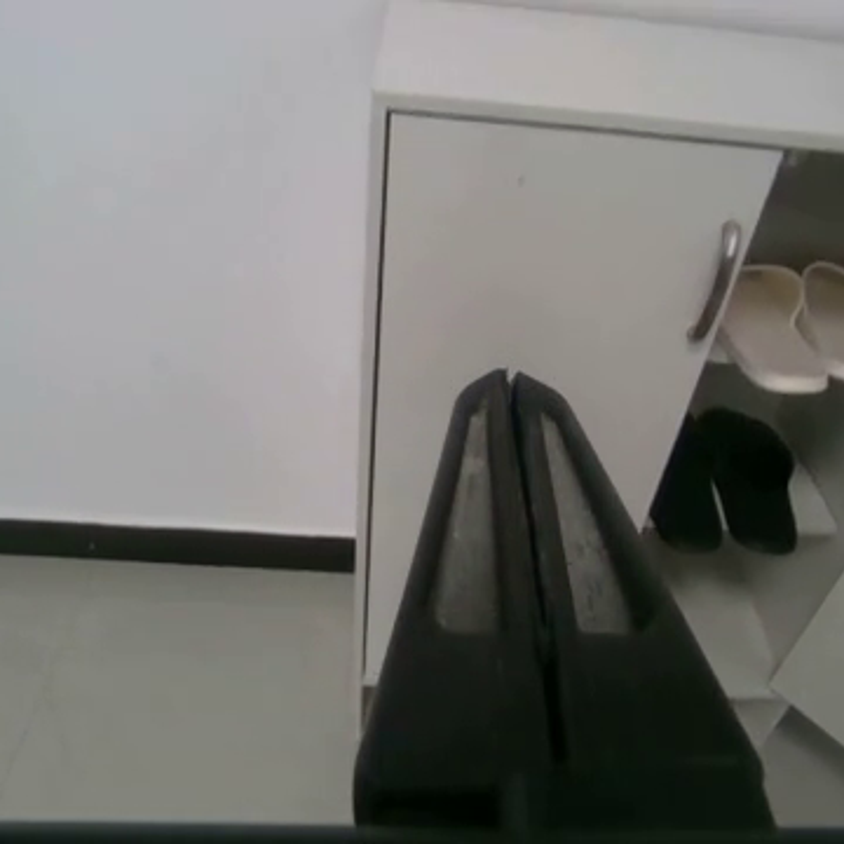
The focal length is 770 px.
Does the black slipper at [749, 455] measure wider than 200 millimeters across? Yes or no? No.
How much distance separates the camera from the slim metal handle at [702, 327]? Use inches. Somewhere near 19.3 inches.
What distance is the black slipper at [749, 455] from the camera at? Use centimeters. It's 76.4 centimeters away.
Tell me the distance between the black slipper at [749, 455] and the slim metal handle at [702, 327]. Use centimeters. Straight line: 32.0 centimeters.
